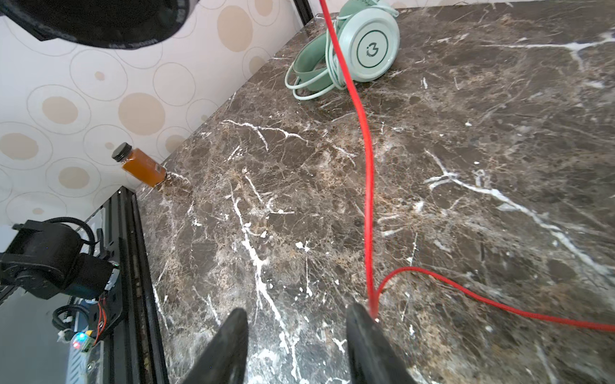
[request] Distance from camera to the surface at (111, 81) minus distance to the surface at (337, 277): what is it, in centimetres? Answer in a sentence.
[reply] It's 27.1 centimeters farther away.
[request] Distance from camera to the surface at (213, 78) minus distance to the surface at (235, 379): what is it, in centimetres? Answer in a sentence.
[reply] It's 59.1 centimeters farther away.
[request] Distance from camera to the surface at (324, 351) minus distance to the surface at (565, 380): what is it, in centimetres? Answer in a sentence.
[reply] It's 6.6 centimeters farther away.
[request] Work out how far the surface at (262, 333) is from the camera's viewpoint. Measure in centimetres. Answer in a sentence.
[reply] Its depth is about 27.2 centimeters.
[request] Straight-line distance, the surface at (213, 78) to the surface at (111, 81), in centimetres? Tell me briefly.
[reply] Somewhere around 24.3 centimeters.
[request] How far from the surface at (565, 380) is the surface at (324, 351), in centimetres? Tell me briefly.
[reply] Looks like 17.1 centimeters.
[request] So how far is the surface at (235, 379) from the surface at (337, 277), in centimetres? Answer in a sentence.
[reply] My estimate is 20.0 centimeters.
